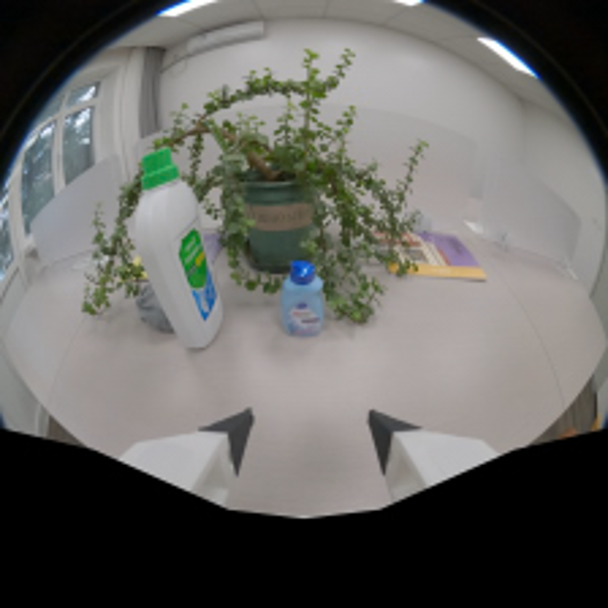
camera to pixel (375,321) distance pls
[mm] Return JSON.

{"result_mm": 345}

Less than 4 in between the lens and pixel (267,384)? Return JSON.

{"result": false}

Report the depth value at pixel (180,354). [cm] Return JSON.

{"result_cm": 30.1}

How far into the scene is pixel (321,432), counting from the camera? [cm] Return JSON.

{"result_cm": 23.0}

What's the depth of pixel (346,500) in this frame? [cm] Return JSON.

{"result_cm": 17.2}

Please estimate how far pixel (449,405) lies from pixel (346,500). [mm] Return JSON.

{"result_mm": 171}

